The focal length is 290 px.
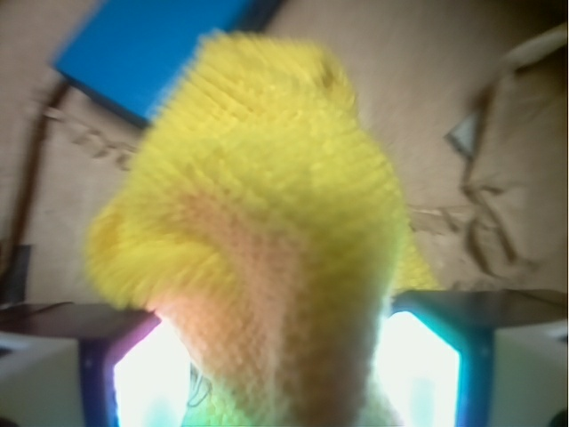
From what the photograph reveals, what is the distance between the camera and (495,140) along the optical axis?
84 mm

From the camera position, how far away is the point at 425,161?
0.085m

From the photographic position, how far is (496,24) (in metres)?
0.088

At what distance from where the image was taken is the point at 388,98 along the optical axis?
87mm

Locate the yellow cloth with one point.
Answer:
[268,213]

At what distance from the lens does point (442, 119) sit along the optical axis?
0.281 feet

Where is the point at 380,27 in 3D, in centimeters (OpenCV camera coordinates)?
(3.5, -6.0, 8.9)

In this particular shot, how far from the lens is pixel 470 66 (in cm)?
8.7

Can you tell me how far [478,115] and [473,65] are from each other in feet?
0.056

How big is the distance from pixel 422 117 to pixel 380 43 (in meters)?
0.027

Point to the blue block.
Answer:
(146, 45)

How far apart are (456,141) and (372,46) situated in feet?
0.128

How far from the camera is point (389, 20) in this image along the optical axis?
0.292 feet

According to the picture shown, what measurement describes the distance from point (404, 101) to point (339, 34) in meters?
0.029

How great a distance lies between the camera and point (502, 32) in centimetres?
8.7

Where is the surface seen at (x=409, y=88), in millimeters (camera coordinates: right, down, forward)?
(42, -39, 87)
